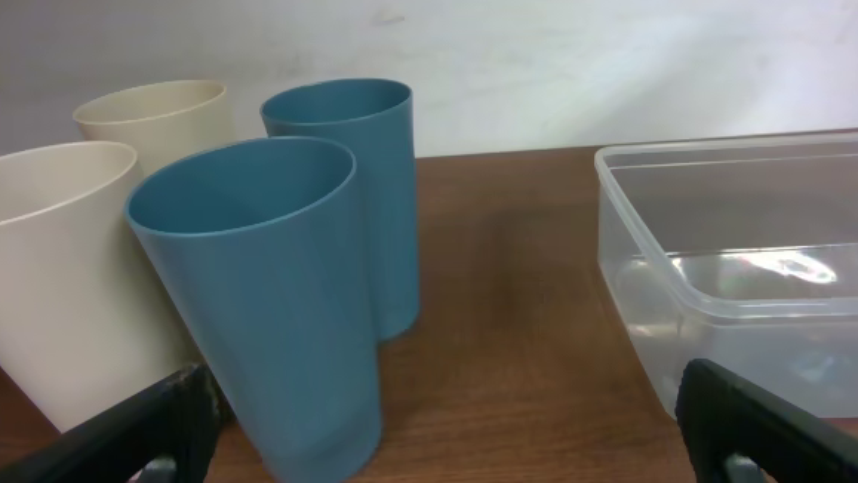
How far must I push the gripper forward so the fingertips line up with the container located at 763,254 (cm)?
28.0
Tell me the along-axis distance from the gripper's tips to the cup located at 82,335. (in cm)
10.8
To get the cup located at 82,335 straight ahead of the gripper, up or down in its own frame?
down
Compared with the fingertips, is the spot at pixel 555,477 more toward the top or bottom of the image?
bottom
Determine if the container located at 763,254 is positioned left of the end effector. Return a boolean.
false
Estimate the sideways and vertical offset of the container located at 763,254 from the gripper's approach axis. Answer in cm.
26.3 right, then 13.4 down
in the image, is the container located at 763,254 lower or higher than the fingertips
higher
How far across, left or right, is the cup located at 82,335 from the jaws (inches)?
7.0 left
